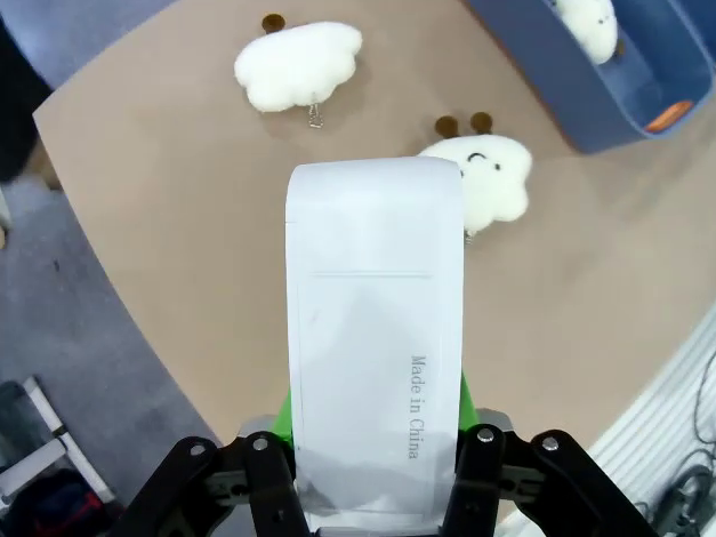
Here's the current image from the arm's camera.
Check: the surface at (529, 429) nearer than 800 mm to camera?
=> yes
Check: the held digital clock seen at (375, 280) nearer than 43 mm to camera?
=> no
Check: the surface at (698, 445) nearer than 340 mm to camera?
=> no
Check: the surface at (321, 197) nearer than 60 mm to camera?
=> no
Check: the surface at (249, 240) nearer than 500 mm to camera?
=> yes
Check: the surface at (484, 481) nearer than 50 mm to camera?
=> no
